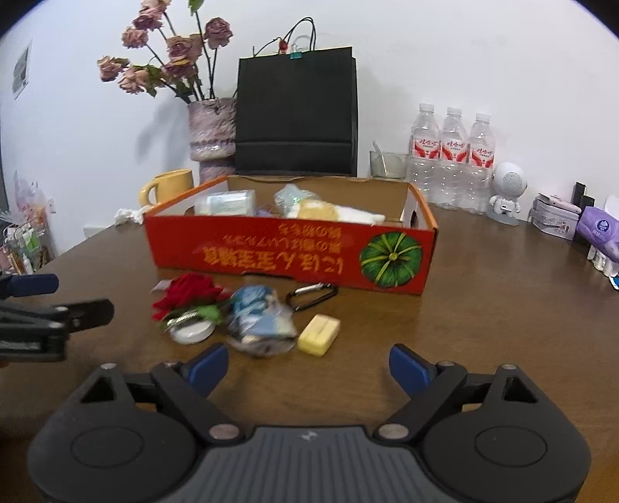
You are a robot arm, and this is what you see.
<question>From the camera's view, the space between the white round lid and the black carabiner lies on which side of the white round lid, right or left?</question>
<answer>right</answer>
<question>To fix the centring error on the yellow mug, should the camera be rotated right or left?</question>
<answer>left</answer>
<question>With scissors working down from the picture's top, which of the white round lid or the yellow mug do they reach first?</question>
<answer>the yellow mug</answer>
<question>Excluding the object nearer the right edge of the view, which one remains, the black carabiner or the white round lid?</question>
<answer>the white round lid</answer>
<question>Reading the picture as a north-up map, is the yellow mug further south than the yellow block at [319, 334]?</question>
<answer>no</answer>
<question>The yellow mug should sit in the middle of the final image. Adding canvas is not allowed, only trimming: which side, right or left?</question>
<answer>right</answer>
